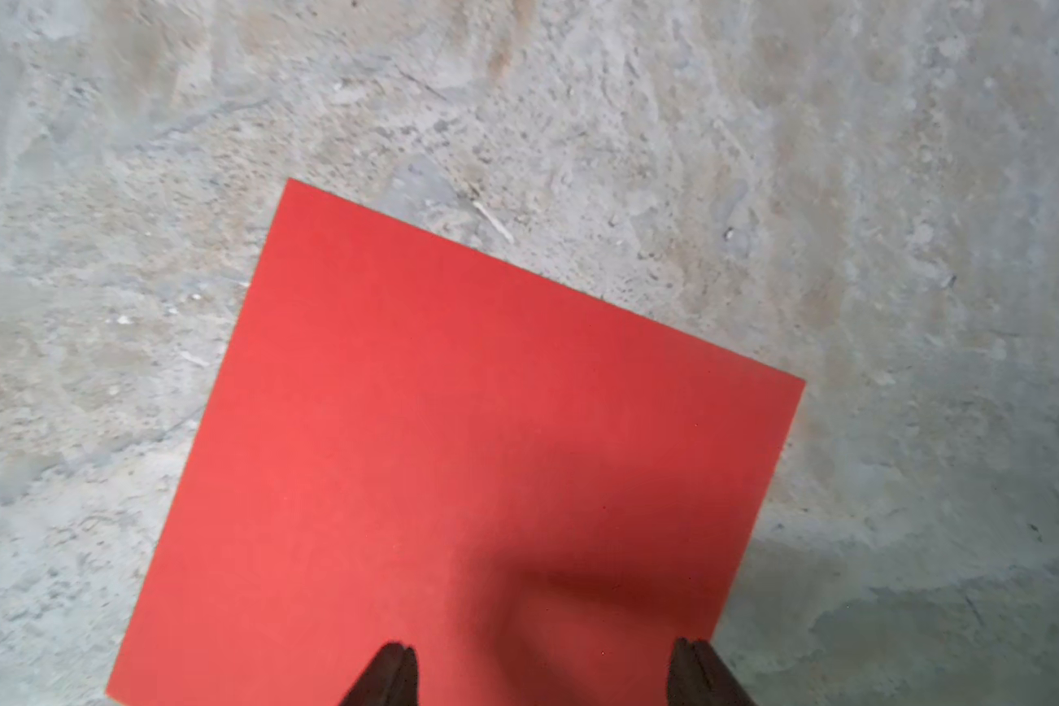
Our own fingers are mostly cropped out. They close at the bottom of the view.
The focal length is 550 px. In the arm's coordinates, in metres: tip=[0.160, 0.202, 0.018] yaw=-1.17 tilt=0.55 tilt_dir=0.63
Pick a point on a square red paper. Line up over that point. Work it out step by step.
Square red paper: at (460, 444)
Spot straight below the gripper: (551, 643)
Gap right in the image ≈ -0.020 m
Gap up in the image ≈ 0.039 m
Image right, in the arm's axes = (cos(yaw), sin(yaw)) = (cos(-1.17), sin(-1.17)) = (0.390, -0.921)
Image up, in the arm's axes = (-sin(yaw), cos(yaw)) = (0.921, 0.390)
Move = gap right · image right + gap up · image up = -0.020 · (0.390, -0.921) + 0.039 · (0.921, 0.390) = (0.028, 0.034) m
New position = tip + move = (0.160, 0.202) + (0.028, 0.034) = (0.188, 0.236) m
Length of the move = √(0.028² + 0.034²) = 0.044 m
Lined up already (within 0.02 m)? 0.044 ≥ 0.02, so no
